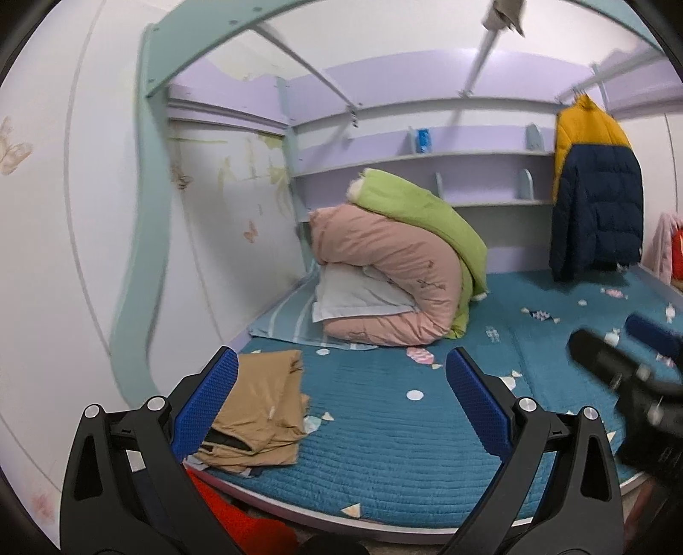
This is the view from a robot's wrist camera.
[request] Is pixel 177,95 less than 20cm away from where the picture was taken?
[reply] no
[request] 10cm — is pixel 496,407 closer than that to the camera?
[reply] yes
[request] Distance of pixel 155,170 from camera < 100cm?
[reply] yes
[request] So how far is pixel 177,95 from pixel 323,407, in centimetres? Leave out the unit.
[reply] 99.2
[request] I need to know which is nearer the camera, pixel 323,407 or pixel 405,435.
[reply] pixel 405,435
[request] Which object, pixel 527,197 or pixel 144,185, has more distance to the camera?
[reply] pixel 527,197
